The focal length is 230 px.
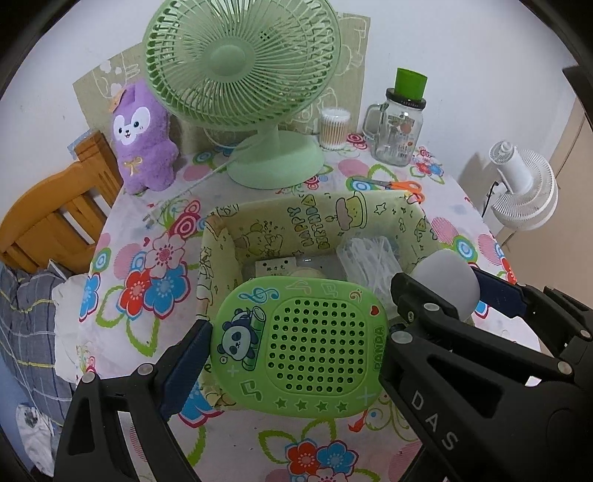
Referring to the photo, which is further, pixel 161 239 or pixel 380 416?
pixel 161 239

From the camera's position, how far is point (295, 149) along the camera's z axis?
1.226 feet

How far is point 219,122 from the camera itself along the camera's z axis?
0.233 meters

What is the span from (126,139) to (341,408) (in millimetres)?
466

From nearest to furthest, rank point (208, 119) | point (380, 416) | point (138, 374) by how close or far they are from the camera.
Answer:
point (138, 374) < point (380, 416) < point (208, 119)

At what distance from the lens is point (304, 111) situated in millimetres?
408

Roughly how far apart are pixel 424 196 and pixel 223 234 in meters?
0.334

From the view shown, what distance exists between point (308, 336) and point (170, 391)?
69mm

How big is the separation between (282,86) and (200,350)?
24.0cm

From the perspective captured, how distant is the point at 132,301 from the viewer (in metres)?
0.247

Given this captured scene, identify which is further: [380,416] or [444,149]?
[444,149]

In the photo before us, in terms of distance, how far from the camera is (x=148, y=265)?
0.910 ft

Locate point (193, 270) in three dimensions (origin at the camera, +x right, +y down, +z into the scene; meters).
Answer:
(-0.137, 0.014, 0.273)

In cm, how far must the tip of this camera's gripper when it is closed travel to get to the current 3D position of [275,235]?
11.2

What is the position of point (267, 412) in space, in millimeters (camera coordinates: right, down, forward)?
(-15, 74, 91)

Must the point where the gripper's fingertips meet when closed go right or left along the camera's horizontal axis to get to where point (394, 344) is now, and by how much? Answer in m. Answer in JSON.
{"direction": "right", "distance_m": 0.031}

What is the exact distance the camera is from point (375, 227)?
0.234 meters

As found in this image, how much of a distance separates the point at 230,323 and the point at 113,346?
0.249 m

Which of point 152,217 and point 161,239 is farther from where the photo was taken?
point 152,217

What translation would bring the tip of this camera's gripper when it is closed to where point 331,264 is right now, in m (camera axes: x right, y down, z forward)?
(0.038, -0.028, 0.136)

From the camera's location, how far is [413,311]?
0.300ft

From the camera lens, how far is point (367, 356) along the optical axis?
0.334 ft

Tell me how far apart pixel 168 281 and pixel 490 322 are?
445mm

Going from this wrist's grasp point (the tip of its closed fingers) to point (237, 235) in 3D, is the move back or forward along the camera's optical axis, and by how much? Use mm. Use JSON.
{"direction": "forward", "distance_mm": 87}

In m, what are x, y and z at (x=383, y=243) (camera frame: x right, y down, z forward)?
(0.088, -0.017, 0.227)

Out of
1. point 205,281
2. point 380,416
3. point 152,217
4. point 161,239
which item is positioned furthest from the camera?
point 152,217

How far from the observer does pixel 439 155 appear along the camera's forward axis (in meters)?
0.551
